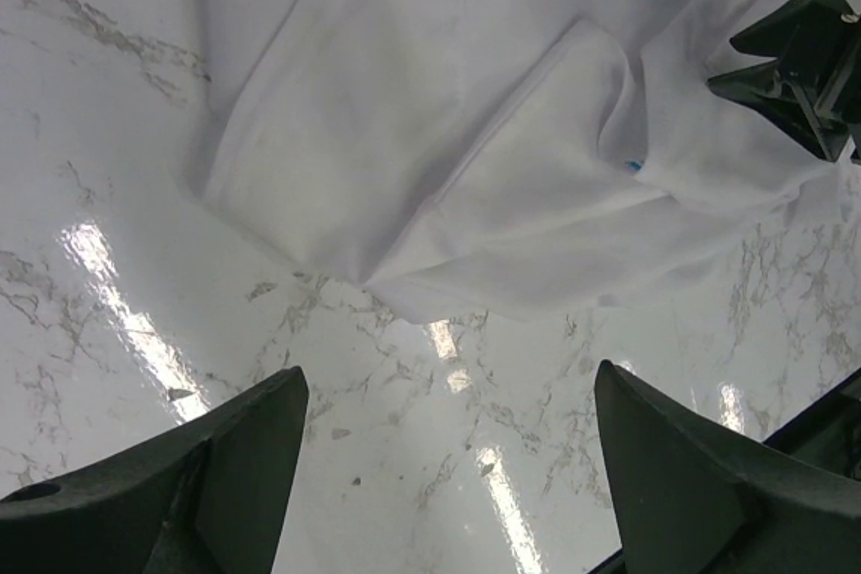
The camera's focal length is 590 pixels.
If we only count the gripper's forward direction, how far is the white cloth at pixel 447,111 from the fingertips? Measure in inches. Leave out the unit.
7.4

